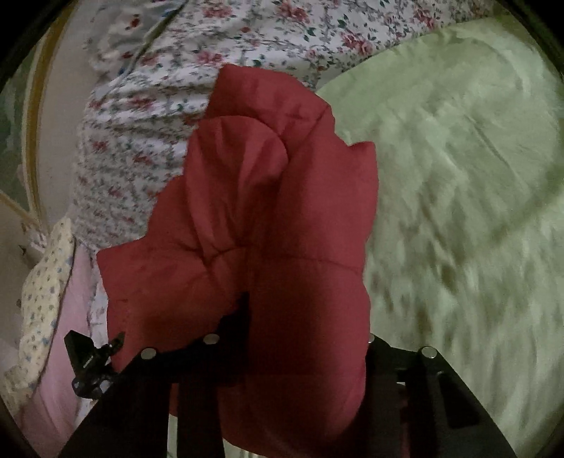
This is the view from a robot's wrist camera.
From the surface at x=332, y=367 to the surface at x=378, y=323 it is 101 millimetres.
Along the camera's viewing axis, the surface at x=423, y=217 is 141 millimetres out.
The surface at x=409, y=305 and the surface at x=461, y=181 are 104 millimetres apart.
